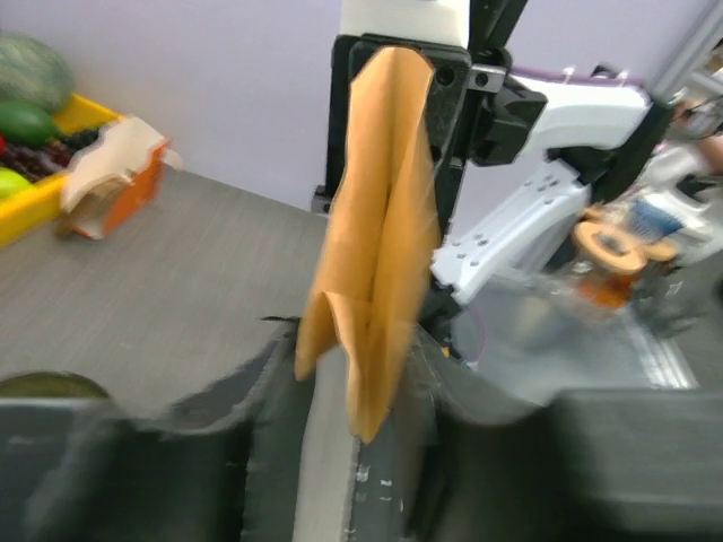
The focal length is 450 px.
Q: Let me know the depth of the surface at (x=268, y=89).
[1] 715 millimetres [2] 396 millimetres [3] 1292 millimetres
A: 1
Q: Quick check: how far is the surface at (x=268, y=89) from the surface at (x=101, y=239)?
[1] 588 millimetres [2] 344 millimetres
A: 2
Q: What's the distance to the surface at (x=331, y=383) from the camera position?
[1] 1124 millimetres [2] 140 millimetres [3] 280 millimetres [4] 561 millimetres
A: 4
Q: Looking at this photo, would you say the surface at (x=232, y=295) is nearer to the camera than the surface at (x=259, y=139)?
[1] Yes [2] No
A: 1
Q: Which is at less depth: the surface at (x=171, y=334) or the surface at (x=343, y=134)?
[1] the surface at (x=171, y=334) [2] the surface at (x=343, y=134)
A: 2
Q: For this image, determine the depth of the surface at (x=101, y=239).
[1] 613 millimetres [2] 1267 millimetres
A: 1
